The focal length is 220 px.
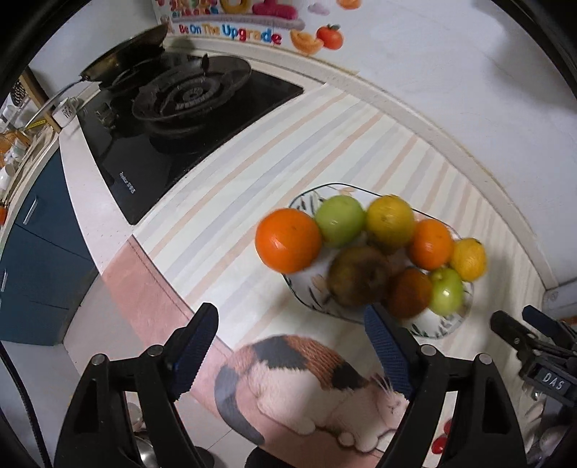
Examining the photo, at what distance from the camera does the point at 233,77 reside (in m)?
0.313

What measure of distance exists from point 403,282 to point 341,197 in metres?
0.110

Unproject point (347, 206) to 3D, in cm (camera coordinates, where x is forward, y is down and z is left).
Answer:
(22.0, -4.0, -5.9)

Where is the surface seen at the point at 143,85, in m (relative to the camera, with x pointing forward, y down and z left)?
(0.395, -0.450, 0.412)

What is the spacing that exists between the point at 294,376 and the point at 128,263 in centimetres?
26.5

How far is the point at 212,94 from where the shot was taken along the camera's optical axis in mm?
324

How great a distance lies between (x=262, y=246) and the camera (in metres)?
0.195

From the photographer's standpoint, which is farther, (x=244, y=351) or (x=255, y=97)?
(x=255, y=97)

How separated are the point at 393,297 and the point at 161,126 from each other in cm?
45.7

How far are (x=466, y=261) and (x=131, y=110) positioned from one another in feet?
2.295

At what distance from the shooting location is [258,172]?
299mm

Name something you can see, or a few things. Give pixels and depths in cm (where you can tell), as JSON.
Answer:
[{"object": "pan", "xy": [126, 58]}, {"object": "brown fruit", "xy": [358, 275], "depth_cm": 19.3}, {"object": "black gas stove", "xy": [187, 97], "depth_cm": 33.6}, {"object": "patterned plate", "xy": [433, 328], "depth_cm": 21.8}]

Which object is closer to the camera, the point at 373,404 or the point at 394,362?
the point at 394,362

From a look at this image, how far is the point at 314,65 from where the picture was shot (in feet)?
1.172

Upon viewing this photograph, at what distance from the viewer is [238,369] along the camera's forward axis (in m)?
0.220

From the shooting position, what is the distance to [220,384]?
0.697ft

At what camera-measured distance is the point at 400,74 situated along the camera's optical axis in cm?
27.0

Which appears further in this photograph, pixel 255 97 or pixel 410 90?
pixel 255 97
